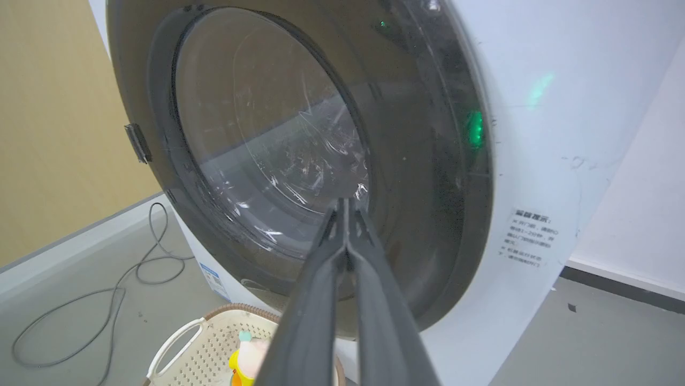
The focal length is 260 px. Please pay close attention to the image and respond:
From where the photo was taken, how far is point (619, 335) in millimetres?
579

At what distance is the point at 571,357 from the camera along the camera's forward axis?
1.809ft

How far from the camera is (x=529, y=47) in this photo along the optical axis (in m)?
0.156

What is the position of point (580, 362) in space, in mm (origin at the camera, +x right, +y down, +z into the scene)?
(521, 371, 540)

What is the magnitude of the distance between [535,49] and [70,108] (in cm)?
113.7

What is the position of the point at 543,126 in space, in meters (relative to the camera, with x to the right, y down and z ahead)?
(0.135, -0.044, 0.171)

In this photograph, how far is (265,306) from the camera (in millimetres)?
536

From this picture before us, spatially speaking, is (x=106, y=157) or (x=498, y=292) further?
(x=106, y=157)

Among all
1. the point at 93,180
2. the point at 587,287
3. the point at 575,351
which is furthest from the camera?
the point at 93,180

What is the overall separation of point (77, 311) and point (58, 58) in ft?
2.370

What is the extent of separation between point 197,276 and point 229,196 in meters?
0.502

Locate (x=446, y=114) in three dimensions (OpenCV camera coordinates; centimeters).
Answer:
(6.7, -4.9, 16.7)

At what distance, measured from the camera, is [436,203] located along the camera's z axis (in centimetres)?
19.8

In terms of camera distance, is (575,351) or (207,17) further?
(575,351)

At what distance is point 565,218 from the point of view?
0.625ft

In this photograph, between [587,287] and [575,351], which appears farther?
[587,287]

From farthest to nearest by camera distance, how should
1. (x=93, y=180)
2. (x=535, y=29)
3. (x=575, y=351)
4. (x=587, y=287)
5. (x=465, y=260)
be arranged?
(x=93, y=180) > (x=587, y=287) > (x=575, y=351) > (x=465, y=260) > (x=535, y=29)

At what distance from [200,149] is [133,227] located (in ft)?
2.854

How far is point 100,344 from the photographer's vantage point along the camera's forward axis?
0.614 metres

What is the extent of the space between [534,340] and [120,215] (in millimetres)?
1363

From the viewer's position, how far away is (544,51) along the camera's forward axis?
0.153 metres

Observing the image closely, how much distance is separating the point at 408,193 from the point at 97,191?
1.125 meters

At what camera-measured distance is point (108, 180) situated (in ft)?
2.961
